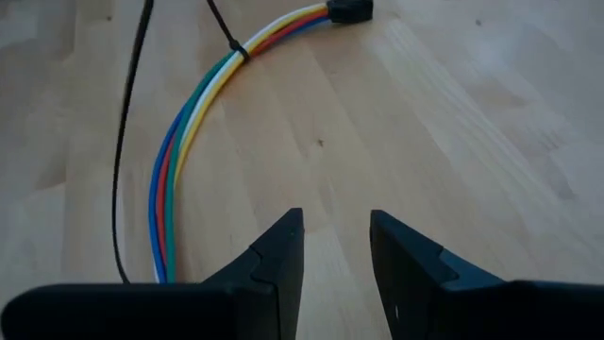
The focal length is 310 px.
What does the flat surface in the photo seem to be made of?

It seems to be made of wood.

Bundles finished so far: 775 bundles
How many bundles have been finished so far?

775 bundles

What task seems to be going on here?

bundling cables with a zip tie

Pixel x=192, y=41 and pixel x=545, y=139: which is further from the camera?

Pixel x=192, y=41.

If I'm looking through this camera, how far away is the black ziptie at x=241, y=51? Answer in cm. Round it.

27cm.

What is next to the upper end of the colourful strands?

A small black block-like piece is at their upper end.

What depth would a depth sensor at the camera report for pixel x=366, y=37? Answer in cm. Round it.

28cm.

